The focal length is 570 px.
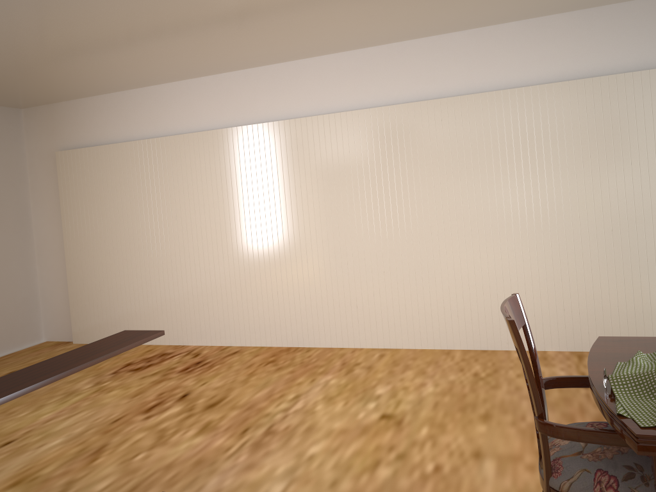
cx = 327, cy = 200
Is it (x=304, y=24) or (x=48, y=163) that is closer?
(x=304, y=24)

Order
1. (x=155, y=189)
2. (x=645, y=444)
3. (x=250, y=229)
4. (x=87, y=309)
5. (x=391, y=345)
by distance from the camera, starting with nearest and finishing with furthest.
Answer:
(x=645, y=444) < (x=391, y=345) < (x=250, y=229) < (x=155, y=189) < (x=87, y=309)

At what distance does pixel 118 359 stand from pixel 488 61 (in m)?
3.98

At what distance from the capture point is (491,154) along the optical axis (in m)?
4.25

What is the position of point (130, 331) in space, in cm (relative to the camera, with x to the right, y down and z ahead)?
(-80, 53, 230)

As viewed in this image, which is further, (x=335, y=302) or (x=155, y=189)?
(x=155, y=189)

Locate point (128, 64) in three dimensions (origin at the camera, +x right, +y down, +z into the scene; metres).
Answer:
(-1.58, -1.08, 4.49)

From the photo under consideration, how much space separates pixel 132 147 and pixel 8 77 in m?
1.19

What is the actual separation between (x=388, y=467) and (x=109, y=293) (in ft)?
12.5

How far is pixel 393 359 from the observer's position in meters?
4.28

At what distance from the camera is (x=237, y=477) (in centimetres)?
267

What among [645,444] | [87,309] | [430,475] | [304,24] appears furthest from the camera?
[87,309]

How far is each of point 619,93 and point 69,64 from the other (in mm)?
4038

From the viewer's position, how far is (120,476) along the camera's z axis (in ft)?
9.10

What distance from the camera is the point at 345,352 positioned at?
15.1 feet

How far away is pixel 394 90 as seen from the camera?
14.9 ft

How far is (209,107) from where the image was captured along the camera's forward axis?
16.9 ft

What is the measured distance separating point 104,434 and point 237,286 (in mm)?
1902

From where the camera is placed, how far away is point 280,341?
4923 mm

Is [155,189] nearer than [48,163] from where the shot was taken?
Yes

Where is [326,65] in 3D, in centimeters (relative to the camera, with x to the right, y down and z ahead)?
(-1, -113, 475)

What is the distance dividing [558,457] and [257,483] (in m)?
1.60

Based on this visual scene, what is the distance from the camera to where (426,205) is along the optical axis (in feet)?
14.5
